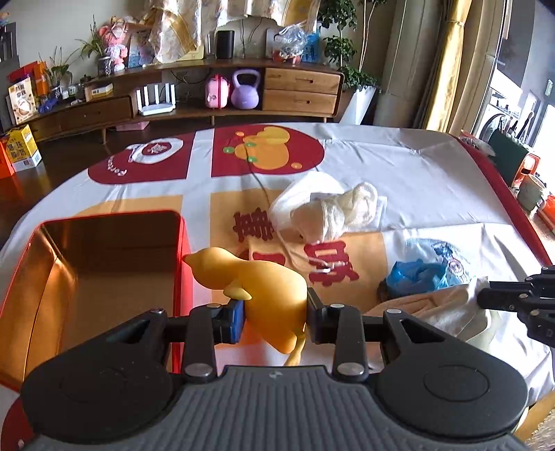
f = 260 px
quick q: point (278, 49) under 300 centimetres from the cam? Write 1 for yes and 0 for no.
1
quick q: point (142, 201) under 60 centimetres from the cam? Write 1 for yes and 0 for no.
1
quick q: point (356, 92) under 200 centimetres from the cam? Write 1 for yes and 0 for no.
1
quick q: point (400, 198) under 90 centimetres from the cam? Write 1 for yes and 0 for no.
1
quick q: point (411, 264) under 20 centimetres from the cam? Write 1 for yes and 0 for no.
0
